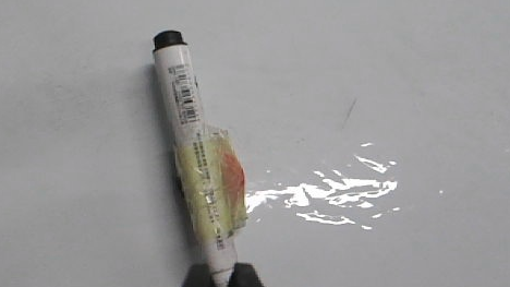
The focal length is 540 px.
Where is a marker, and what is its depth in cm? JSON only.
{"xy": [196, 162], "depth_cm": 22.9}
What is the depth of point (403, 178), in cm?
26.1
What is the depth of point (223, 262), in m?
0.23
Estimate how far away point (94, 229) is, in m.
0.25
